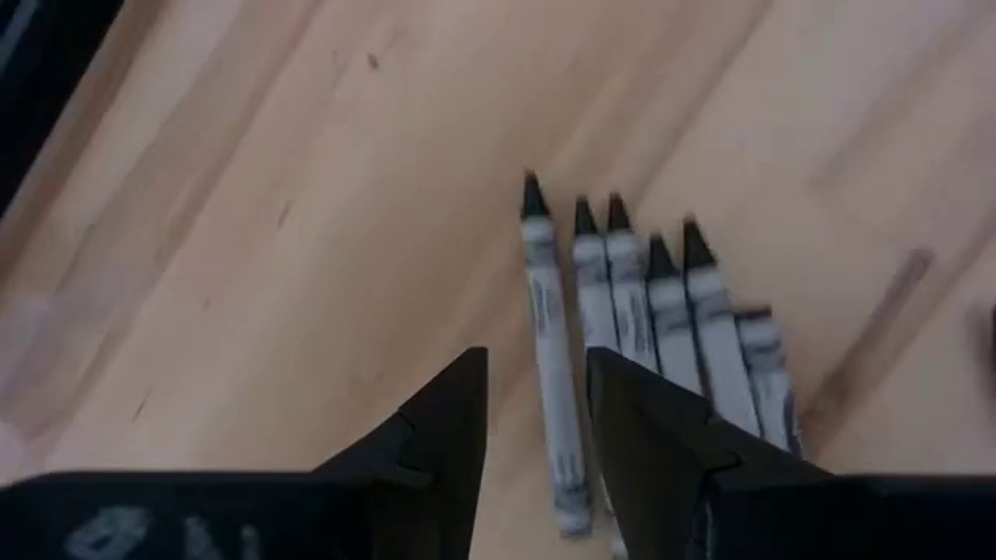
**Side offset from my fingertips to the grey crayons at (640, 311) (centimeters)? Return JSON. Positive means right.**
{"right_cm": 2.4}

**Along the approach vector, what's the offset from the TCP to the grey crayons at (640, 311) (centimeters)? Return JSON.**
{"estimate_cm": 1.6}

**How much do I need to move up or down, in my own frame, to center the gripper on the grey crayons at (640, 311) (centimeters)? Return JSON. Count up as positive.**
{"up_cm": 0.7}

